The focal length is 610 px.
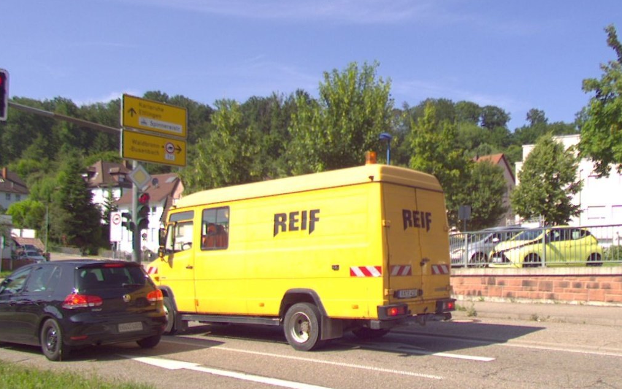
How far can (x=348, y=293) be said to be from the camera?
8.94 metres

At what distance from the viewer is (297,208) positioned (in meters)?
9.78

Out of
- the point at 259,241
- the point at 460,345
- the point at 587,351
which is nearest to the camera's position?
the point at 587,351

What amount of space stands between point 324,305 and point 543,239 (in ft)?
28.7

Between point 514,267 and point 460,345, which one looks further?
point 514,267

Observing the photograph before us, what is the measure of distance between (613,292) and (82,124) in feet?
50.0

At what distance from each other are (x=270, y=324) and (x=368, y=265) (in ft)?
7.31

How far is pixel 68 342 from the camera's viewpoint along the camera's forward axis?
8.75 metres

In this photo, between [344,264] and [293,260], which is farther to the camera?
[293,260]

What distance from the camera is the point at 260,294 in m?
10.1

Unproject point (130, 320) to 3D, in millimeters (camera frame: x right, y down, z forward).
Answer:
(-2639, 1804, 9087)

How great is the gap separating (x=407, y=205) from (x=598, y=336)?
4.09m

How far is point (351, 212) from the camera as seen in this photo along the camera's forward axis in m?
9.04

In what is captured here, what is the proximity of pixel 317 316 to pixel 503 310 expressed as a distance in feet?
20.2

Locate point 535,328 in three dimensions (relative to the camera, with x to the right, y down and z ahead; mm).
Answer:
(4256, 2453, 11141)

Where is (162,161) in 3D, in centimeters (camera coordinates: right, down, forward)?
(-470, -102, 2021)

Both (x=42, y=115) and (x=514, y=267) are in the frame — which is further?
(x=42, y=115)

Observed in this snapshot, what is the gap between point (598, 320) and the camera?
38.3 feet

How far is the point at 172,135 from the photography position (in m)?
20.6

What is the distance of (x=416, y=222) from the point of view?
9282 millimetres

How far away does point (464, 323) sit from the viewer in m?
12.3

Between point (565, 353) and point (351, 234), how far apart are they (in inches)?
141

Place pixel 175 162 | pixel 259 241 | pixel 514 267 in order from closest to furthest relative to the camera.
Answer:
pixel 259 241 < pixel 514 267 < pixel 175 162
